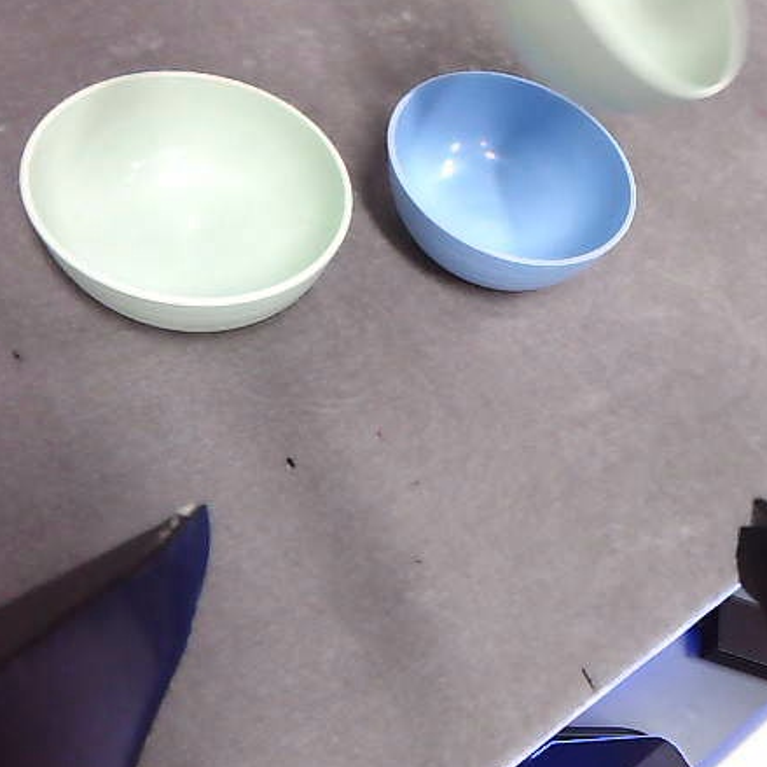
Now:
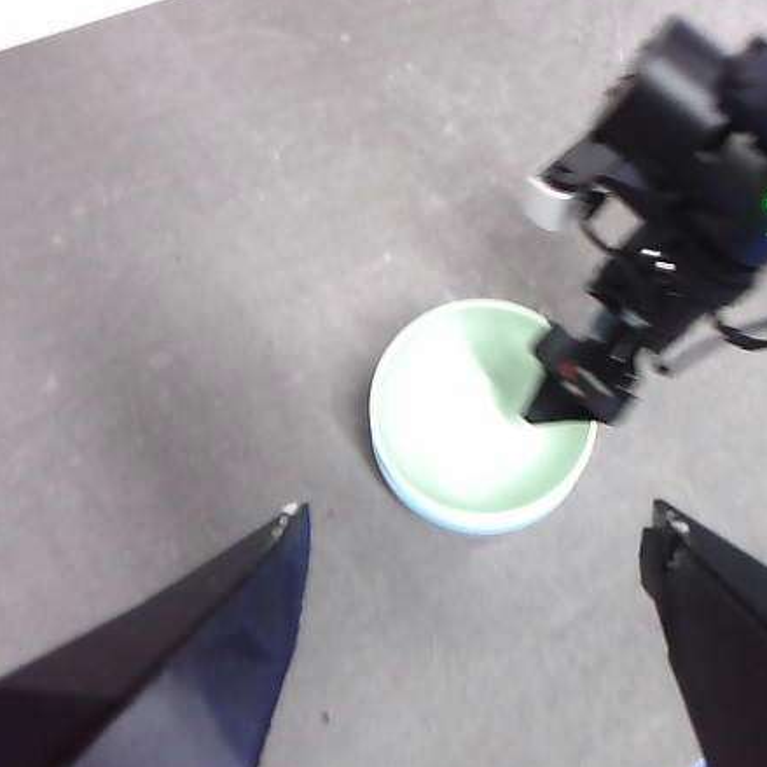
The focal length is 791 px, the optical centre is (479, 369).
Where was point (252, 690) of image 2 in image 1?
on the gripper
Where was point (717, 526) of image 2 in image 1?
[758, 350]
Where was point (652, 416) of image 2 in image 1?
[692, 232]
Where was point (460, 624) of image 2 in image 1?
[465, 392]
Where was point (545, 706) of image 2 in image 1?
[560, 494]
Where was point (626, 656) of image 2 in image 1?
[654, 458]
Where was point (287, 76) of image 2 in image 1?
out of view
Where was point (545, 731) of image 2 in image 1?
[559, 519]
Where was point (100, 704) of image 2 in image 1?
on the gripper
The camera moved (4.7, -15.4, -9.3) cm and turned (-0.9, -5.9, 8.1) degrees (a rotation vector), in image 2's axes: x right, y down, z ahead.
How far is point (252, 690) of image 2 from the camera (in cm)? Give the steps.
Same point in image 1: it moves with the camera, so can't triangulate
Depth ≈ 10.4 cm
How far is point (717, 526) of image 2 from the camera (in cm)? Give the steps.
Same point in image 1: (758, 350)
Lens distortion: small
Corrected for the turn = (758, 350) rotated by (0.9, 5.9, -8.1) degrees = (847, 290)
Shift in y = 290 - 526 = -236 px
Pixels from centre = 290 - 369 = -79 px
Depth = (focal length · move down - pixels from centre · move ahead) / shift = (791 · (-15.4) - (-79) · (-9.3)) / (-236) = (-12181.4 - 734.7) / (-236) = -12916.1 / (-236) = 54.7 cm
